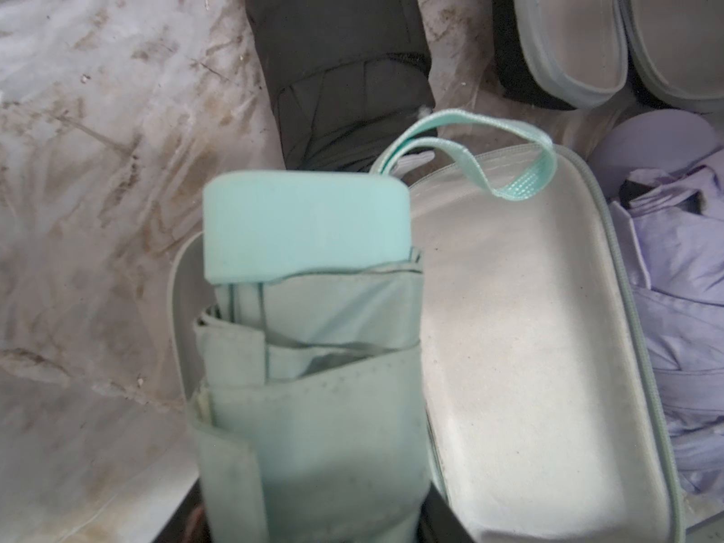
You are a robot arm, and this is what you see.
Taking the black umbrella at (341, 84) as the reference point, is the open mint sleeve at (524, 351) to the right or to the left in the picture? -> Right.
Answer up or down. In the frame, which way is the open mint sleeve at (524, 351) from the black umbrella at (341, 84)? -> Down.
